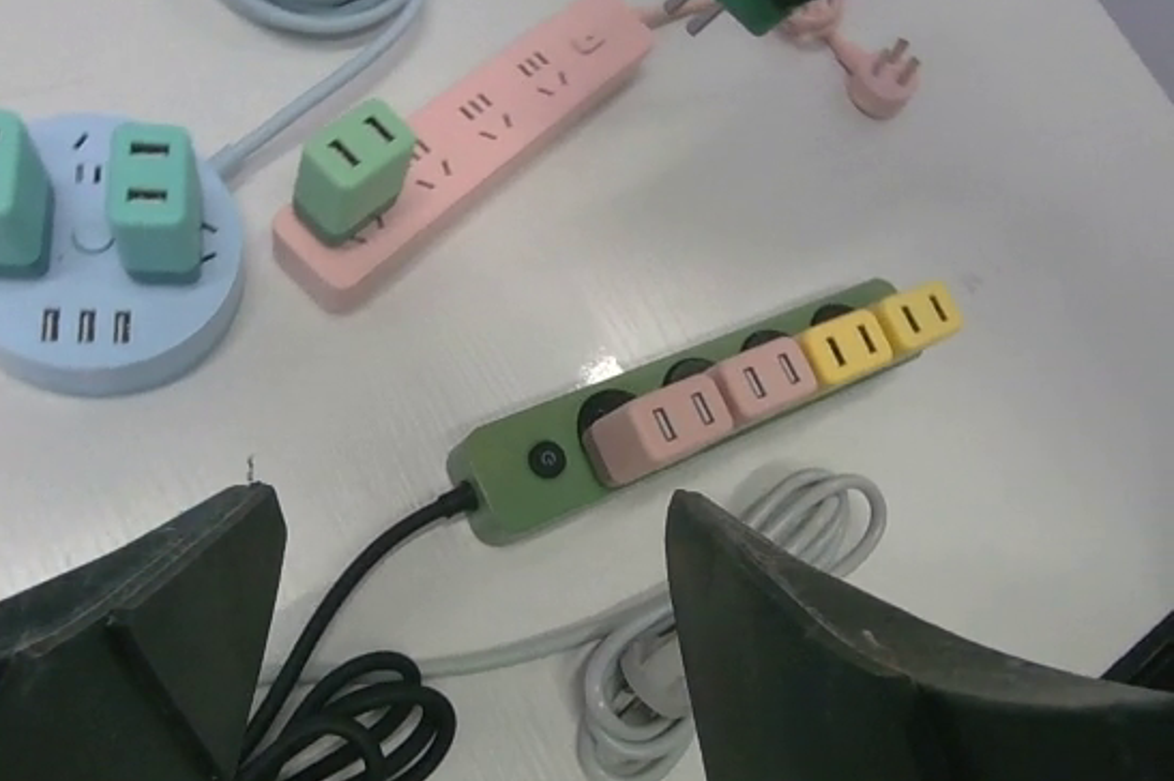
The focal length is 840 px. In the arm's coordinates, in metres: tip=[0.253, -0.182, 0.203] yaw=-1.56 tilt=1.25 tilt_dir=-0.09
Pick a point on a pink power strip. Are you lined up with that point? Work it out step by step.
Pink power strip: at (576, 59)
Spot straight below the gripper: (340, 614)
Offset right in the image ≈ 0.090 m
Offset up in the image ≈ 0.266 m
Image right, in the arm's axes = (cos(yaw), sin(yaw)) = (cos(-1.56), sin(-1.56)) = (0.011, -1.000)
Image up, in the arm's axes = (-sin(yaw), cos(yaw)) = (1.000, 0.011)
Move = offset right × image right + offset up × image up = 0.090 × (0.011, -1.000) + 0.266 × (1.000, 0.011) = (0.267, -0.087) m
Goal = tip + move = (0.253, -0.182) + (0.267, -0.087) = (0.520, -0.269) m
Length of the move = √(0.267² + (-0.087)²) = 0.281 m
Lined up (within 0.02 m)? 0.281 ≥ 0.02, so no
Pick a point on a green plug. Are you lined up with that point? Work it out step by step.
Green plug: at (355, 164)
Spot straight below the gripper: (340, 614)
Offset right in the image ≈ -0.015 m
Offset up in the image ≈ 0.153 m
Image right, in the arm's axes = (cos(yaw), sin(yaw)) = (cos(-1.56), sin(-1.56)) = (0.011, -1.000)
Image up, in the arm's axes = (-sin(yaw), cos(yaw)) = (1.000, 0.011)
Move = offset right × image right + offset up × image up = -0.015 × (0.011, -1.000) + 0.153 × (1.000, 0.011) = (0.153, 0.017) m
Goal = tip + move = (0.253, -0.182) + (0.153, 0.017) = (0.406, -0.165) m
Length of the move = √(0.153² + 0.017²) = 0.154 m
Lined up (within 0.02 m)? 0.154 ≥ 0.02, so no
